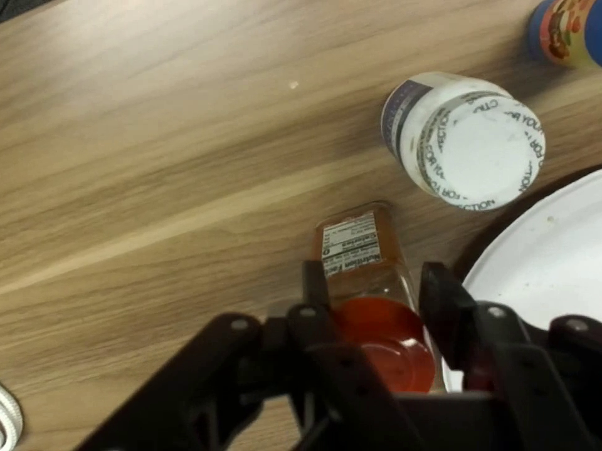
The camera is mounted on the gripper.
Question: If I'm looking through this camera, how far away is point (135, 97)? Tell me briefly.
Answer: Point (135, 97) is at a depth of 231 mm.

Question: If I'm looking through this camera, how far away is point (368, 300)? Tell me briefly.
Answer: Point (368, 300) is at a depth of 156 mm.

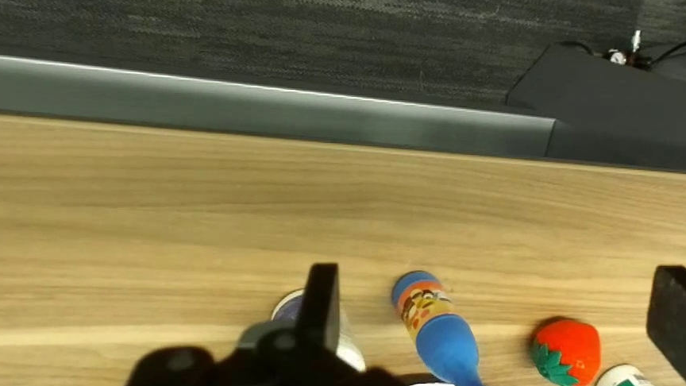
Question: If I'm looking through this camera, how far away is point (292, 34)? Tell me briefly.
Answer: Point (292, 34) is at a depth of 1362 mm.

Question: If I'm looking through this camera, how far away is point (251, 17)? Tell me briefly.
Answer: Point (251, 17) is at a depth of 1333 mm.

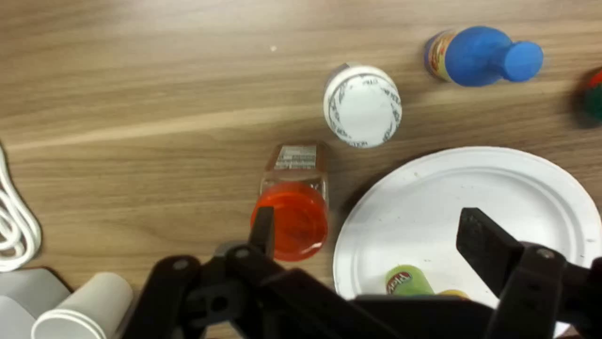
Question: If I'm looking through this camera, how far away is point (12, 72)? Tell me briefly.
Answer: Point (12, 72) is at a depth of 278 mm.

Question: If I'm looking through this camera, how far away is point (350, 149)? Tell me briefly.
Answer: Point (350, 149) is at a depth of 282 mm.

